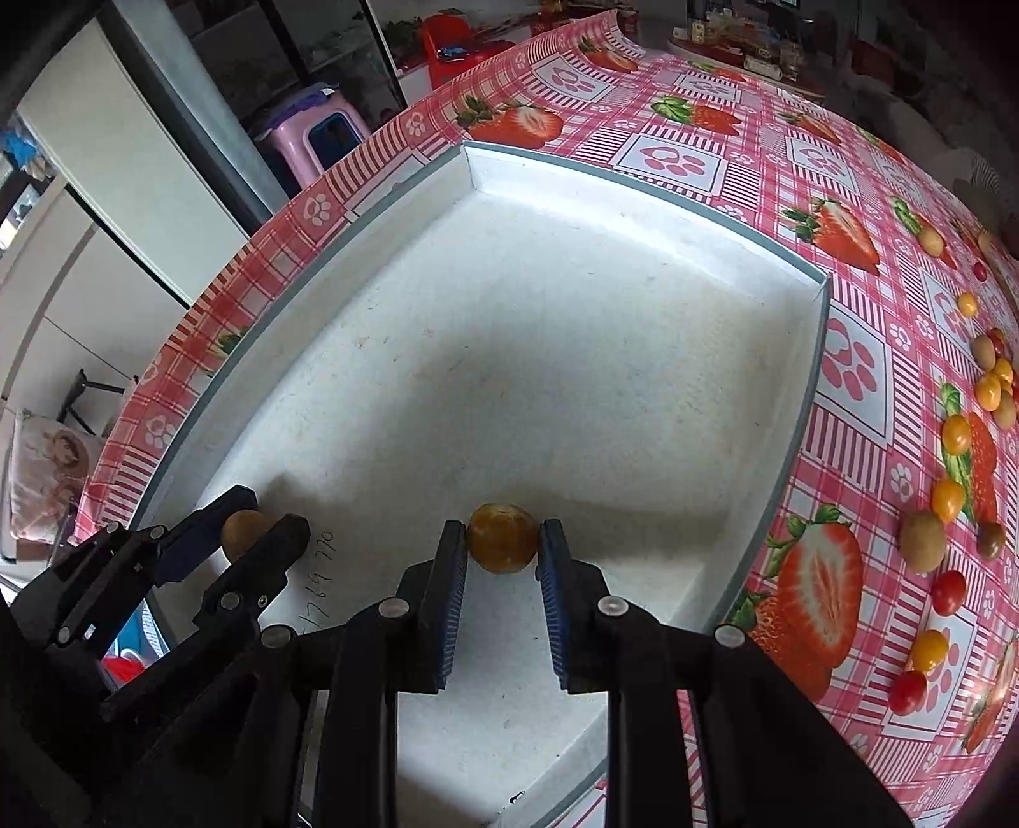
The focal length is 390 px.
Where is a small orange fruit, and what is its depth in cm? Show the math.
Location: (504, 539)
Opposite edges: (499, 574), (504, 503)
Apparent span = √((504 - 499)² + (574 - 503)²) = 71 px
True span ≈ 2.3 cm
Depth = focal length · true span / apparent span = 390 · 2.3 / 71 = 12.6 cm
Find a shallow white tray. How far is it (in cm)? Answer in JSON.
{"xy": [637, 185], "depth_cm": 14.8}
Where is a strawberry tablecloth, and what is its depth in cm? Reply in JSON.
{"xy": [676, 160], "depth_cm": 20.3}
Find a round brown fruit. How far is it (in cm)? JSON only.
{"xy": [246, 532], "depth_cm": 12.4}
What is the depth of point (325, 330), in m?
0.18
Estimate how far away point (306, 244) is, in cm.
18.4
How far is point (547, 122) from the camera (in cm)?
24.0
